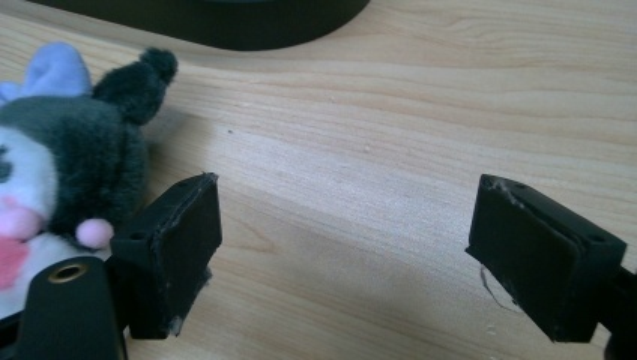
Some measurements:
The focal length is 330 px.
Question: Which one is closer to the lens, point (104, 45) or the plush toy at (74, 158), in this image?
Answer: The plush toy at (74, 158)

